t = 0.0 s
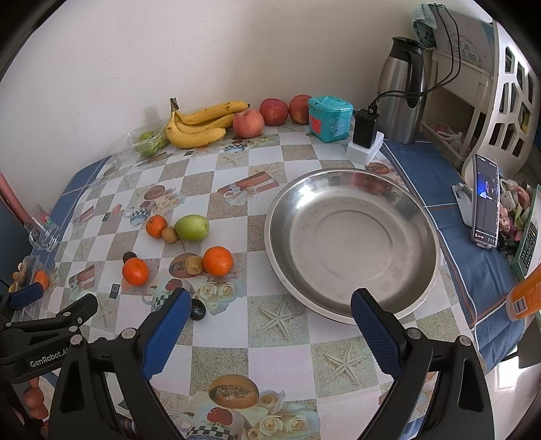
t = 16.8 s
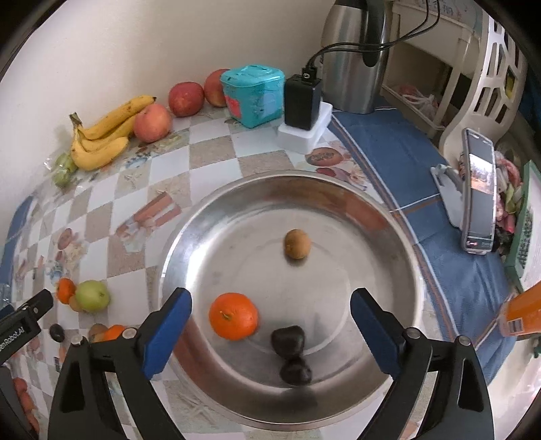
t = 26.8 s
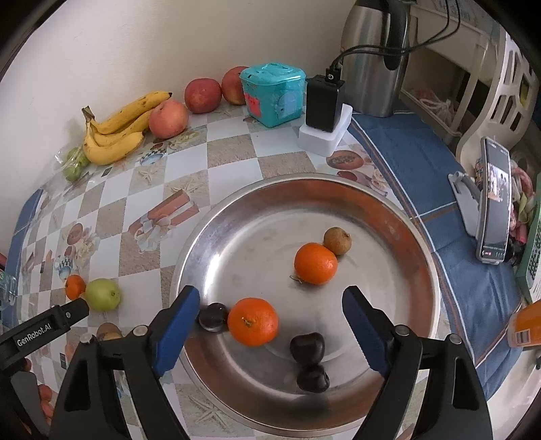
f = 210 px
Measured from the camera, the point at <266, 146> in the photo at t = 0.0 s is 41.2cm away.
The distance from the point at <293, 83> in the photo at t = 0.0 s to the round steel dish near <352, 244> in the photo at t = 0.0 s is 46.4cm.
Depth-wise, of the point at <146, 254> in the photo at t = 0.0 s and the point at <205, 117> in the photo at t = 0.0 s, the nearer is the point at <146, 254> in the photo at t = 0.0 s.
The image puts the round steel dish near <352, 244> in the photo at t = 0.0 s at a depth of 26.3cm.
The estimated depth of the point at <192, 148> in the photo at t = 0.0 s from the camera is 45.4cm.
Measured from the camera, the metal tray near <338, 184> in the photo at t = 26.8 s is 19.4cm away.
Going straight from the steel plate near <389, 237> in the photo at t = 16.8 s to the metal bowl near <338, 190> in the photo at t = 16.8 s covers 6.9cm.
